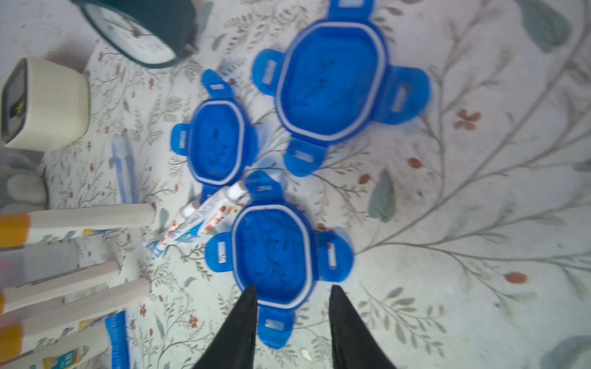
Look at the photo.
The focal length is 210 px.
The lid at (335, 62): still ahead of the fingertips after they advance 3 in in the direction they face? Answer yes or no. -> yes
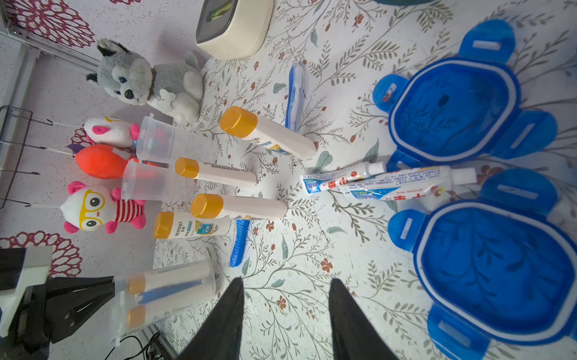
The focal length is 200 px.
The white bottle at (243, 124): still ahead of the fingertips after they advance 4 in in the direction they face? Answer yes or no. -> yes
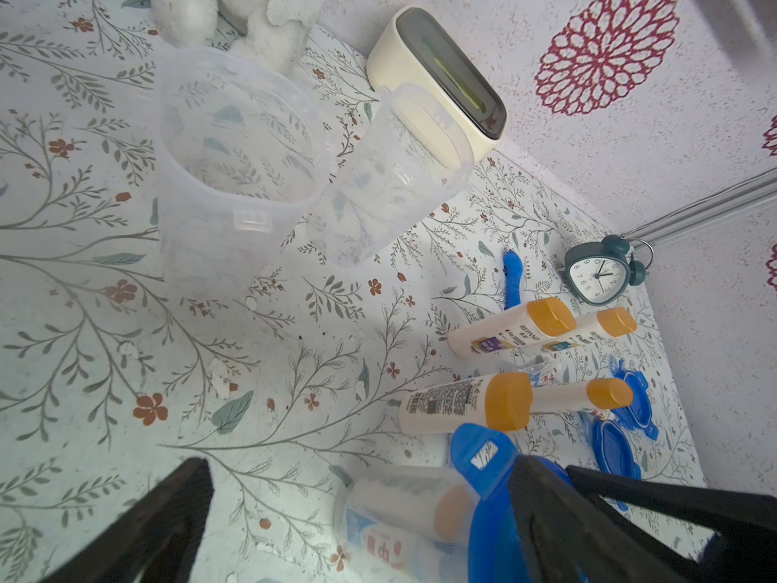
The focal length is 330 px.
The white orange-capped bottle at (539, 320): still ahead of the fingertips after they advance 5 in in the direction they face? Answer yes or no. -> yes
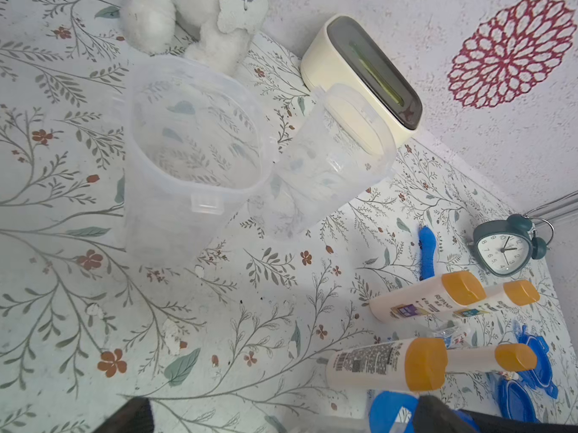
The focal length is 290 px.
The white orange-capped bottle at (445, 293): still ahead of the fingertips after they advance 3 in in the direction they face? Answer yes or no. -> yes
